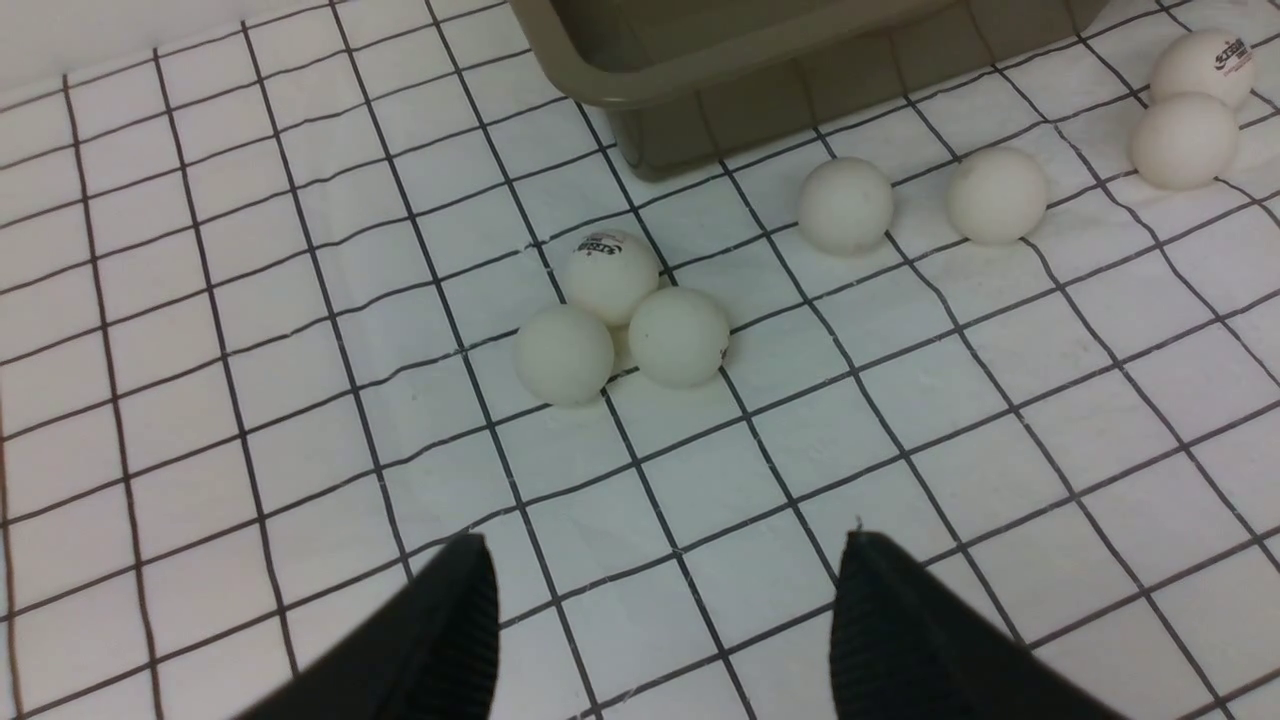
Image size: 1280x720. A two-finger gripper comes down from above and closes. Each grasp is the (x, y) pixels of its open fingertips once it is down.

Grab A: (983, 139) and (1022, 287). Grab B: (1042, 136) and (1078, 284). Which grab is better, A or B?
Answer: A

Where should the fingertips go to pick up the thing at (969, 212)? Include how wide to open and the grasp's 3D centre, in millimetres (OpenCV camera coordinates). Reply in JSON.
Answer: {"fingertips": [[922, 188], [1062, 235]], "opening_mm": 61, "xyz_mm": [149, -69, 390]}

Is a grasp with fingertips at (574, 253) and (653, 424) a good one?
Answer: Yes

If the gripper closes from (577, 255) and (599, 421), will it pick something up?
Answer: Yes

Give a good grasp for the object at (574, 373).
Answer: [[522, 409], [671, 268]]

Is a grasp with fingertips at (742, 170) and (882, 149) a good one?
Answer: No

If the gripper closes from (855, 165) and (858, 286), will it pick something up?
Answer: No

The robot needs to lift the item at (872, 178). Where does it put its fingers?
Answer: [[767, 231], [914, 214]]

